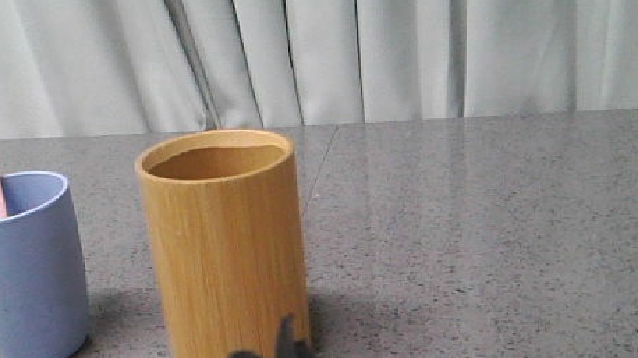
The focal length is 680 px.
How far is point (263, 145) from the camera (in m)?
0.373
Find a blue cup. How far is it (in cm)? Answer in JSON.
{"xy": [17, 265], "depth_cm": 38.0}
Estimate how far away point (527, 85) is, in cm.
73.6
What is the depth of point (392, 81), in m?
0.757
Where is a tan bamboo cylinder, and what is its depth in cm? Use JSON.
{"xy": [222, 201], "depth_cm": 31.8}
